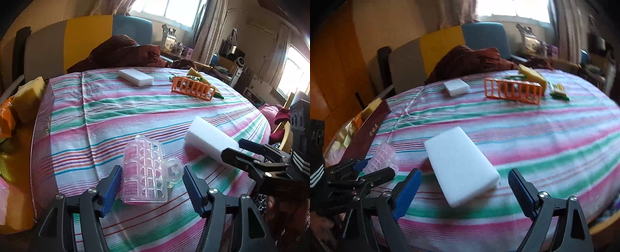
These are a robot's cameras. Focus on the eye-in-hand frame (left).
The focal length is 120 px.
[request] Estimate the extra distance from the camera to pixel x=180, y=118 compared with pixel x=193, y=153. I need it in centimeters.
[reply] 6.0 centimetres
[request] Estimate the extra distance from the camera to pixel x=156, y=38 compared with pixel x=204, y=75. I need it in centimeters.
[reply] 40.0 centimetres
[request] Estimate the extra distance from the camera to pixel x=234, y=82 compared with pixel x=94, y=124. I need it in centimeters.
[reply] 157.9 centimetres
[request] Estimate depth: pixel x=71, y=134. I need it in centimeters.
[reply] 14.6 centimetres
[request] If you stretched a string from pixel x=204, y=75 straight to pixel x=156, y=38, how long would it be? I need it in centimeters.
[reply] 87.3 centimetres
